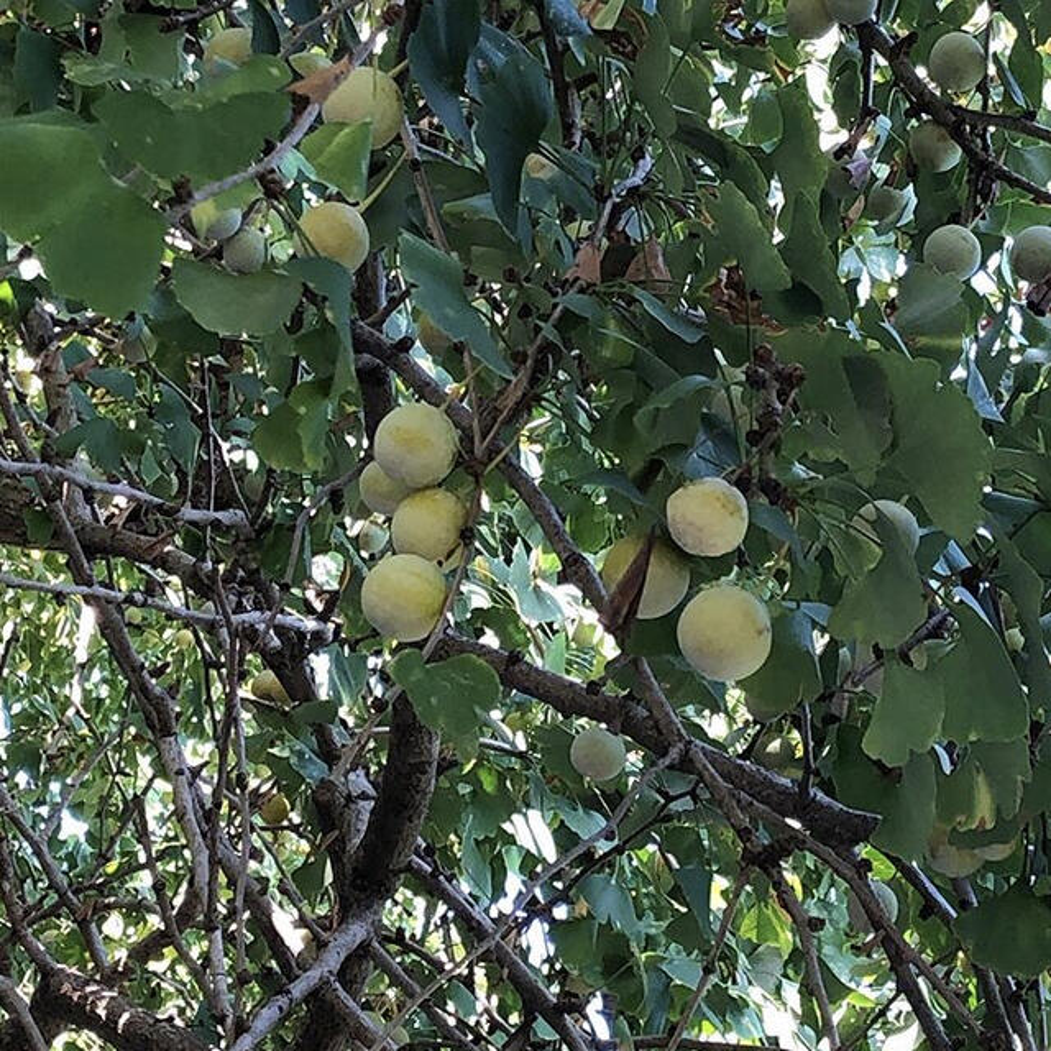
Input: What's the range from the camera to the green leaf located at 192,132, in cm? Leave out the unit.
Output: 51.3
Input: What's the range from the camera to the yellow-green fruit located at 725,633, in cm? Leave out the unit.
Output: 65.1
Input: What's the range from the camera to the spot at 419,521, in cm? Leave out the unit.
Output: 65.3
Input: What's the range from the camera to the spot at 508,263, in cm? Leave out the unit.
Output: 71.4
